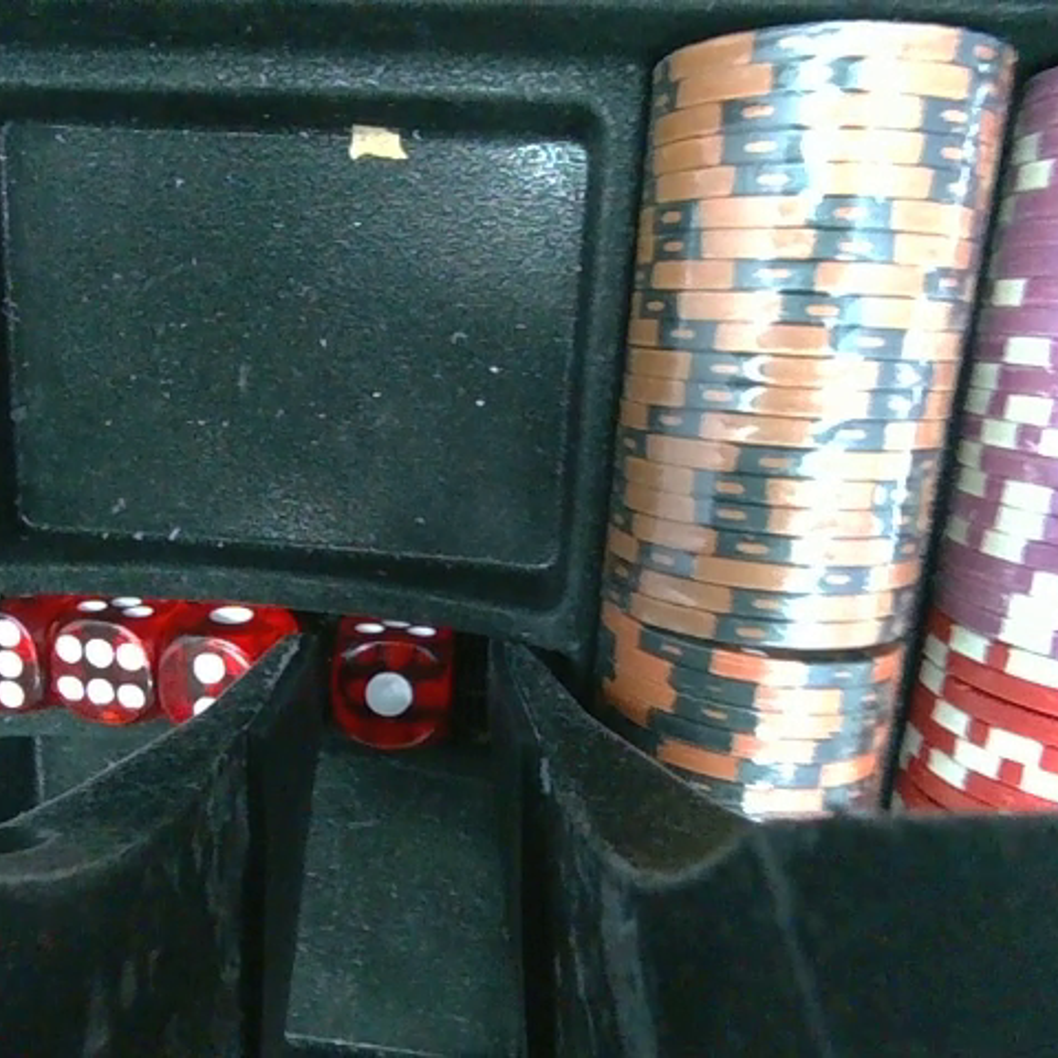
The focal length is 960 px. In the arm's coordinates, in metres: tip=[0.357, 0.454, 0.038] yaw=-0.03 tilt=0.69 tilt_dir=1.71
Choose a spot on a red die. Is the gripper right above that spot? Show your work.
Red die: at (391, 688)
Spot straight below the gripper: (406, 656)
Error right in the picture ≈ -0.002 m
Error up in the picture ≈ -0.003 m
Picture right, in the arm's axes = (cos(yaw), sin(yaw)) = (cos(-0.03), sin(-0.03)) = (1.000, -0.030)
Picture up, in the arm's axes = (-sin(yaw), cos(yaw)) = (0.030, 1.000)
Move = error right × picture right + error up × picture up = -0.002 × (1.000, -0.030) + (-0.003) × (0.030, 1.000) = (-0.002, -0.003) m
New position = tip + move = (0.357, 0.454) + (-0.002, -0.003) = (0.355, 0.451) m
Distance to move = √((-0.002)² + (-0.003)²) = 0.004 m
Lined up (within 0.02 m)? 0.004 < 0.02, so yes
